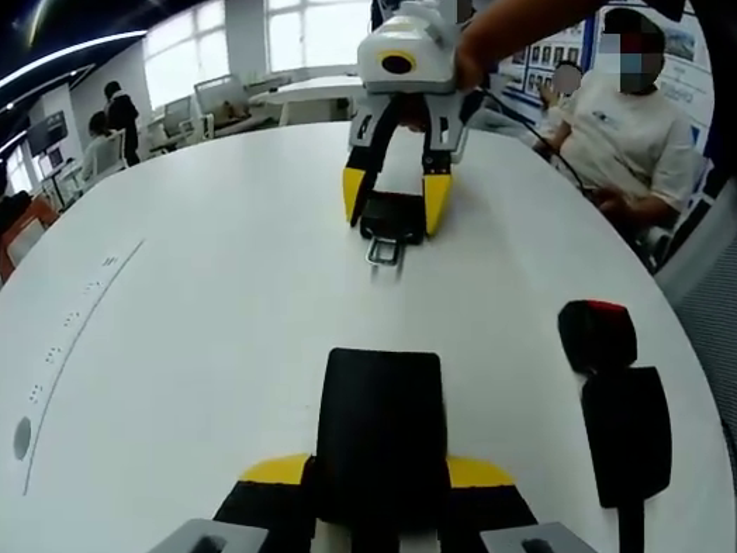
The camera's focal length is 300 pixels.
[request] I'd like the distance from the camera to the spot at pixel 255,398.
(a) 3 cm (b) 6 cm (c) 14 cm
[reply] c
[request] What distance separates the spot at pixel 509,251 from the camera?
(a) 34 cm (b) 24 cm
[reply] b
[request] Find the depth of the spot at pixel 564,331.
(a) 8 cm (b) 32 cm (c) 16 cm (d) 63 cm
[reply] c
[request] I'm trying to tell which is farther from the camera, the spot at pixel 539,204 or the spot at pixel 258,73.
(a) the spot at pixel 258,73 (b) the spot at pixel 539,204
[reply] a
